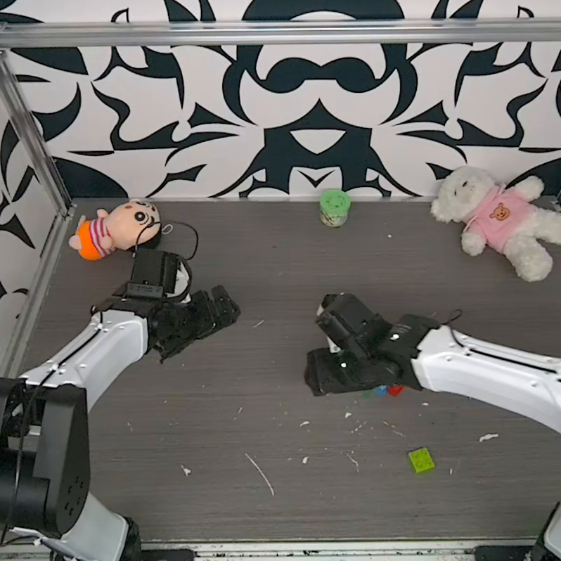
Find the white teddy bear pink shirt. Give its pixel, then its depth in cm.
(503, 219), 108.5 cm
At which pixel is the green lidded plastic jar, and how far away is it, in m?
(334, 203), 1.155 m
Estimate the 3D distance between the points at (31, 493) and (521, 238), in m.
0.946
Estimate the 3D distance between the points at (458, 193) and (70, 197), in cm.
88.6
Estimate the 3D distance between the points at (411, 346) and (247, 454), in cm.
39.6
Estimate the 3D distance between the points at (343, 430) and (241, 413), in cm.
17.6
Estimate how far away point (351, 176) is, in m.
1.219
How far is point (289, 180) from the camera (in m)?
1.219
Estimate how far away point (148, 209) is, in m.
1.097
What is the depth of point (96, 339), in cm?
57.5
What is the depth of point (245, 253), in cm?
125.9
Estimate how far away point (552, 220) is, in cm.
106.3
